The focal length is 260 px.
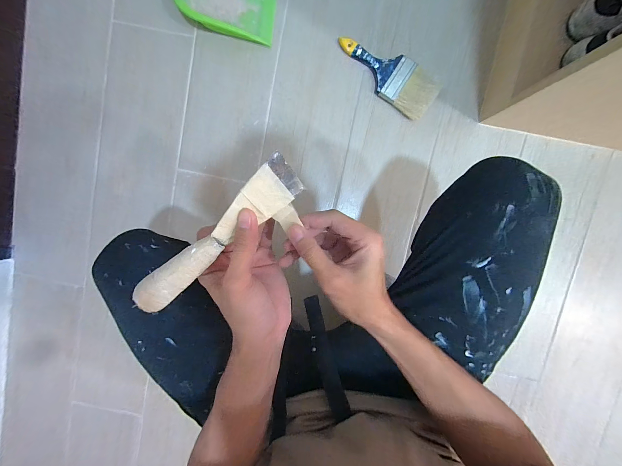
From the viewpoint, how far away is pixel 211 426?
0.886 ft

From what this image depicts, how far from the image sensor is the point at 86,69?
0.652 meters

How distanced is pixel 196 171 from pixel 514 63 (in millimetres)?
742

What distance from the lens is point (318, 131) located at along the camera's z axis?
642mm

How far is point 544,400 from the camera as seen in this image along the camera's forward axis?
69.2 centimetres

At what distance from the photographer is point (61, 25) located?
0.639m

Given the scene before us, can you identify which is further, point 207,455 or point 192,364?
point 192,364

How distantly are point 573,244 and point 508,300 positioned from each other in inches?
20.48

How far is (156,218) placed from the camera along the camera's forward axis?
0.684 m

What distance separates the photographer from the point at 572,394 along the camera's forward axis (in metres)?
0.690

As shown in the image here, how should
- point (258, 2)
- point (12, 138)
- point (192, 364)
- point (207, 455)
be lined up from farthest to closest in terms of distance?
point (12, 138)
point (258, 2)
point (192, 364)
point (207, 455)

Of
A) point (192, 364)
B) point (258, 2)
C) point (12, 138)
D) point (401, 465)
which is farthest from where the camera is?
point (12, 138)

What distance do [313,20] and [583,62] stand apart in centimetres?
51.5

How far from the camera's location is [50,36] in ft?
2.121

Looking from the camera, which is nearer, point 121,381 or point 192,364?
point 192,364

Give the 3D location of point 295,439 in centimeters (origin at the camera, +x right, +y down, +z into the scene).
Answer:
(-1.9, 24.2, 30.7)

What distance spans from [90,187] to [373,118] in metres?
0.748

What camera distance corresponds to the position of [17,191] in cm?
70.0

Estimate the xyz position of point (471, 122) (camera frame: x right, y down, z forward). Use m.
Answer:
(0.382, -0.264, 0.624)

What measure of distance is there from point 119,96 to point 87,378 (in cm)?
79.3

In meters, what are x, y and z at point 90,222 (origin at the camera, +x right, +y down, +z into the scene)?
(-0.593, -0.027, 0.704)

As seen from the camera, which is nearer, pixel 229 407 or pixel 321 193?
pixel 229 407

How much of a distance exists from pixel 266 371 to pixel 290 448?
11.2cm
